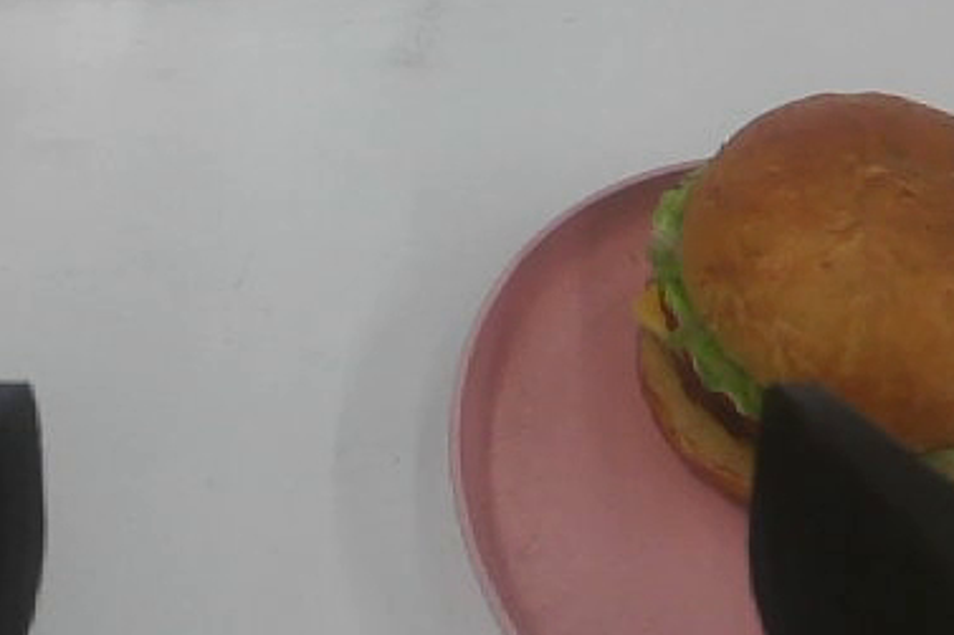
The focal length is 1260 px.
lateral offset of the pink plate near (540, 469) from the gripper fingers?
Right: 0.047 meters
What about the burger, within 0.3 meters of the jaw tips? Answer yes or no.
Yes
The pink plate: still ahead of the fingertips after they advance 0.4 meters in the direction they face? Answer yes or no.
No
